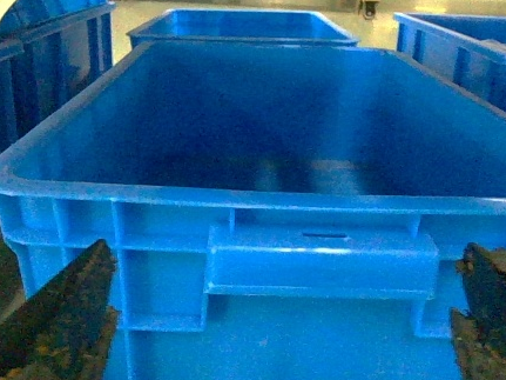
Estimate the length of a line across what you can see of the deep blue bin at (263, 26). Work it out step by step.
True size: about 33.6 cm
Opposite edges: (137, 27), (338, 26)
Apparent size = sqrt((338 - 137)^2 + (27 - 26)^2) = 201 px
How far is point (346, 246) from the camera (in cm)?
20.7
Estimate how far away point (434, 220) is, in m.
0.215
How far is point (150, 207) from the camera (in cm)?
21.1
